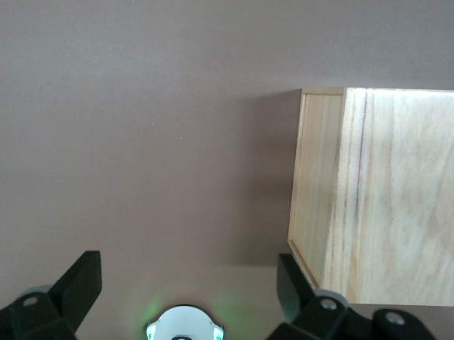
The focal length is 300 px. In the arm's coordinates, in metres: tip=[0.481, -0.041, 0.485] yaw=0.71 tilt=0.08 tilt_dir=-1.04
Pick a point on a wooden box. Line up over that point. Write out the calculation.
Wooden box: at (372, 223)
Going straight down, the gripper lands at: (207, 147)
Gap right in the image ≈ 0.254 m
Gap up in the image ≈ -0.092 m
Image right, in the arm's axes = (cos(yaw), sin(yaw)) = (cos(0.71), sin(0.71)) = (0.758, 0.652)
Image up, in the arm's axes = (-sin(yaw), cos(yaw)) = (-0.652, 0.758)
Move = gap right × image right + gap up × image up = 0.254 × (0.758, 0.652) + (-0.092) × (-0.652, 0.758) = (0.253, 0.096) m
New position = tip + move = (0.481, -0.041) + (0.253, 0.096) = (0.734, 0.055) m
Distance to move = √(0.253² + 0.096²) = 0.271 m
Lined up before the move (within 0.02 m)? 0.271 ≥ 0.02, so no
